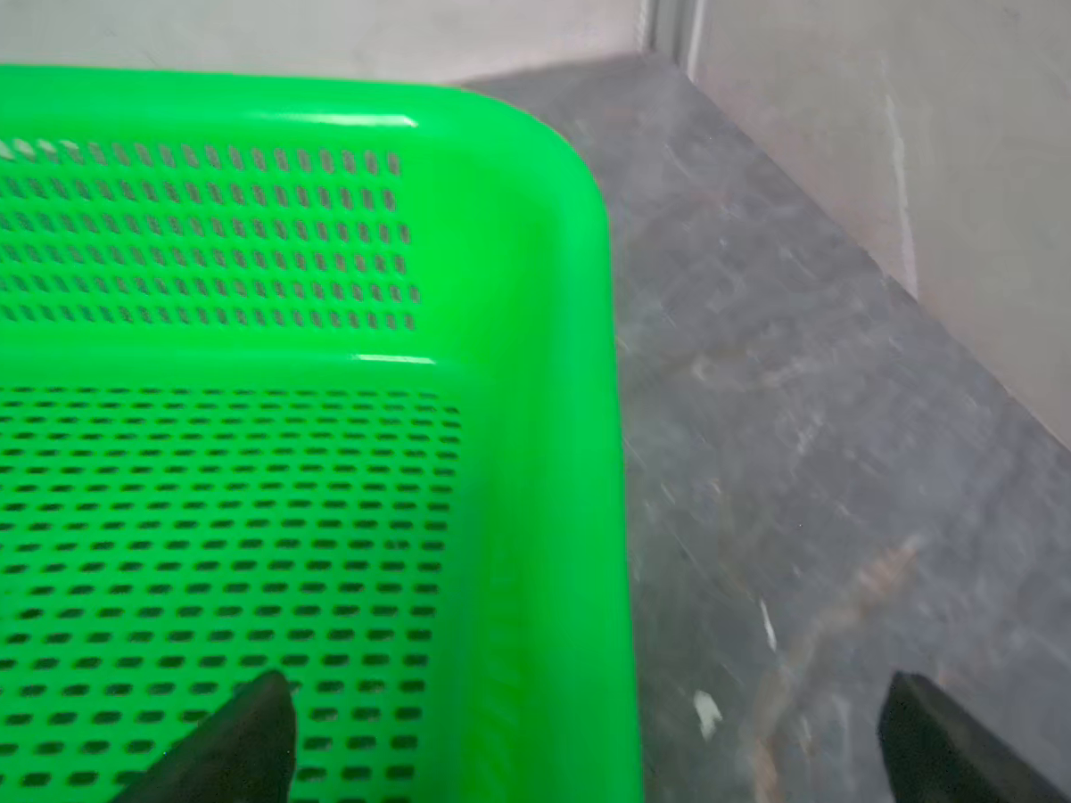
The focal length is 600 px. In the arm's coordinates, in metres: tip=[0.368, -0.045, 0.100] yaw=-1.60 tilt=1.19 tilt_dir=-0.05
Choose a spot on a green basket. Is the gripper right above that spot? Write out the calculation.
Green basket: at (543, 379)
Going straight down, the gripper lands at: (607, 698)
Gap right in the image: about -0.015 m
Gap up in the image: about 0.057 m
Image right, in the arm's axes = (cos(yaw), sin(yaw)) = (cos(-1.60), sin(-1.60)) = (-0.029, -1.000)
Image up, in the arm's axes = (-sin(yaw), cos(yaw)) = (1.000, -0.029)
Move = gap right * image right + gap up * image up = -0.015 * (-0.029, -1.000) + 0.057 * (1.000, -0.029) = (0.057, 0.013) m
Target = tip + move = (0.368, -0.045) + (0.057, 0.013) = (0.425, -0.032) m
Length of the move = sqrt(0.057^2 + 0.013^2) = 0.058 m
Lined up (within 0.02 m)? 0.058 >= 0.02, so no
